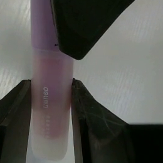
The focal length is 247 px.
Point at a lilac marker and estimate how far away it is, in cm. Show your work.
Position in the image: (46, 39)
Edges: (32, 62), (72, 62)
Apparent size = 72 - 32 = 40 px
True size ≈ 2.2 cm
Distance from the camera = focal length · true size / apparent size = 247 · 2.2 / 40 = 13.6 cm
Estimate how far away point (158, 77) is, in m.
0.353
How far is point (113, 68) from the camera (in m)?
0.343
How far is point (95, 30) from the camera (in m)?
0.098
